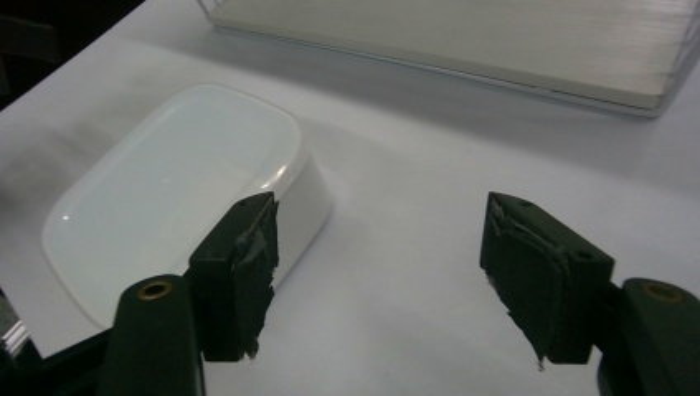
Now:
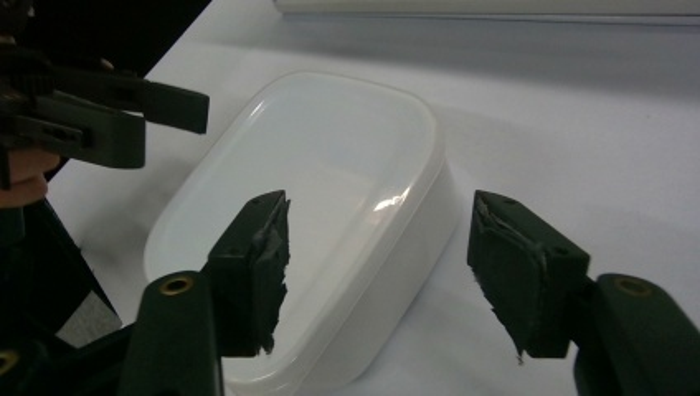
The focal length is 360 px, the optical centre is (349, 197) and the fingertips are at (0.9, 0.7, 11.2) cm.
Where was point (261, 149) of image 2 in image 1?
[165, 145]
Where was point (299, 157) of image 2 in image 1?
[196, 154]
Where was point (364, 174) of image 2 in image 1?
[245, 170]
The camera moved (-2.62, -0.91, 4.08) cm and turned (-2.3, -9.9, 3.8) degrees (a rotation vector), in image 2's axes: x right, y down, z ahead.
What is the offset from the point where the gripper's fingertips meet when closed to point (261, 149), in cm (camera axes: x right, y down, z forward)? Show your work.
Same point in image 1: (165, 145)
Lens distortion: small, but the shift is too small to rely on once the turn is undone
Estimated depth ≈ 16.9 cm
Right of the camera = (x − centre x) × depth ÷ focal length = (261 − 349) × 16.9 ÷ 360 = -4.1 cm
Down from the camera = (y − centre y) × depth ÷ focal length = (149 − 197) × 16.9 ÷ 360 = -2.3 cm
Offset = (right, down, depth) − fingertips = (-4.1, -2.3, 16.9) − (0.9, 0.7, 11.2) = (-5.0, -3.0, 5.7) cm
If I closed now, would that point be between the fingertips? no
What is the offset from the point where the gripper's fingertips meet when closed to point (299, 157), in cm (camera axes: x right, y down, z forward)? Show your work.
Same point in image 1: (196, 154)
Lens distortion: small
Without the rotation = (196, 154) rotated by (2.3, 9.9, -3.8) degrees = (262, 150)
Shift in x = 262 − 299 = -37 px
Pixels from centre = 262 − 349 = -87 px
Depth = (focal length × move right − pixels from centre × move ahead) ÷ shift = (360 × (-2.62) − (-87) × 4.08) ÷ (-37) = (-943.2 − (-354.96)) ÷ (-37) = -588.24 ÷ (-37) = 15.9 cm
Right of the camera = (x − centre x) × depth ÷ focal length = (299 − 349) × 15.9 ÷ 360 = -2.2 cm
Down from the camera = (y − centre y) × depth ÷ focal length = (157 − 197) × 15.9 ÷ 360 = -1.8 cm
Offset = (right, down, depth) − fingertips = (-2.2, -1.8, 15.9) − (0.9, 0.7, 11.2) = (-3.1, -2.5, 4.7) cm
If I closed now, would that point be between the fingertips? no
